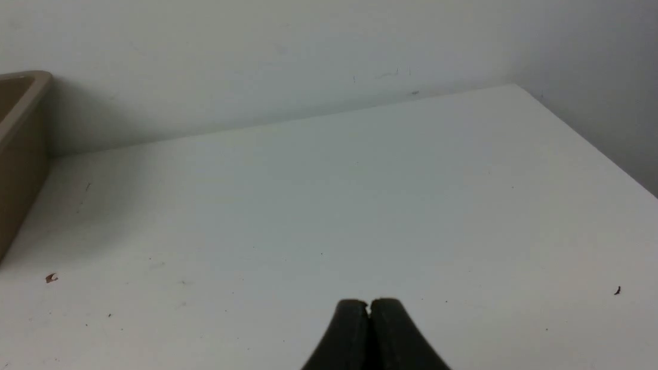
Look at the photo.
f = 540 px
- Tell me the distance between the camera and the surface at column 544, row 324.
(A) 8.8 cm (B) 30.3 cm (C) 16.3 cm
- (B) 30.3 cm
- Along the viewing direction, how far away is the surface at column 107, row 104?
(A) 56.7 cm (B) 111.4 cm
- (A) 56.7 cm
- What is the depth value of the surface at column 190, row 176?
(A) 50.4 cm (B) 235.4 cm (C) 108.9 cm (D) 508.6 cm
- (A) 50.4 cm
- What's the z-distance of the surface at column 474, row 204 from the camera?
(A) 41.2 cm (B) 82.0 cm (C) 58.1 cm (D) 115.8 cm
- (A) 41.2 cm
